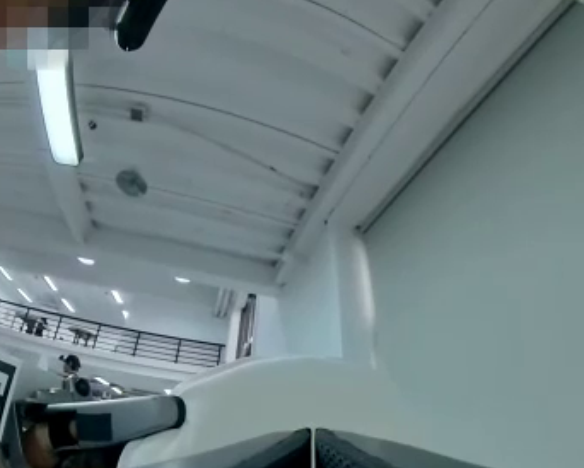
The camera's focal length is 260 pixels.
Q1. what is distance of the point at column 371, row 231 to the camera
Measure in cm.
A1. Roughly 163.4cm from the viewpoint.

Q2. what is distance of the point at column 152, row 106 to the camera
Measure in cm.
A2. Roughly 152.8cm from the viewpoint.

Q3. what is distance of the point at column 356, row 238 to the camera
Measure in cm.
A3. Roughly 171.8cm from the viewpoint.

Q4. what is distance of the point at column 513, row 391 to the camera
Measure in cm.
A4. Roughly 48.9cm from the viewpoint.

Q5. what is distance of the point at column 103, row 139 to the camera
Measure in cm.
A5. Roughly 165.3cm from the viewpoint.

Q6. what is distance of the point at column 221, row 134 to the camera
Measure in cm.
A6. Roughly 167.4cm from the viewpoint.

